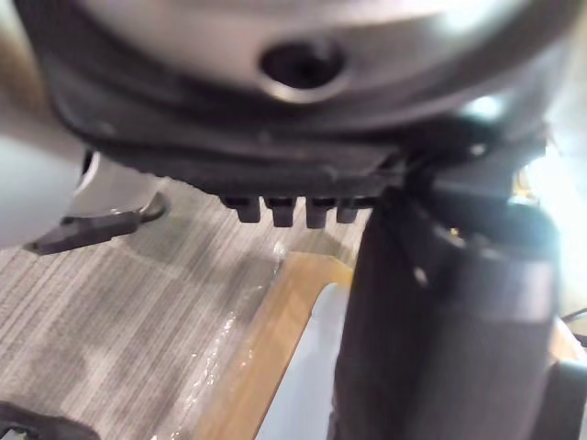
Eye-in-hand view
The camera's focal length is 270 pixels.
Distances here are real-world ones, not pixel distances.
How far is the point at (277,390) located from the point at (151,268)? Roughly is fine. 14 in
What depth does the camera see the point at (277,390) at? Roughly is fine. 19 in
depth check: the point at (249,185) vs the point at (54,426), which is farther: the point at (54,426)
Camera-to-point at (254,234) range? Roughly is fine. 27 in
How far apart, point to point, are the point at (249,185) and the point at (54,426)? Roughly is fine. 26 in
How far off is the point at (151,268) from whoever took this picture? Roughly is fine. 22 in
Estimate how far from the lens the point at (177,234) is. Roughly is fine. 23 in
